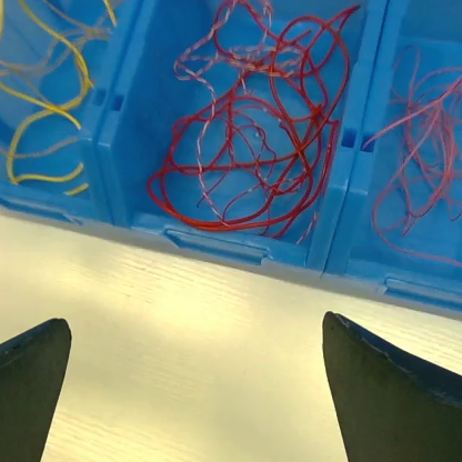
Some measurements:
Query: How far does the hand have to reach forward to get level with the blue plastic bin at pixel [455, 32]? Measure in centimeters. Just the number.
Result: 28.9
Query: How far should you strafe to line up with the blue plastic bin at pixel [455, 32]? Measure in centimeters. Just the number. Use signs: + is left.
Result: -20.5
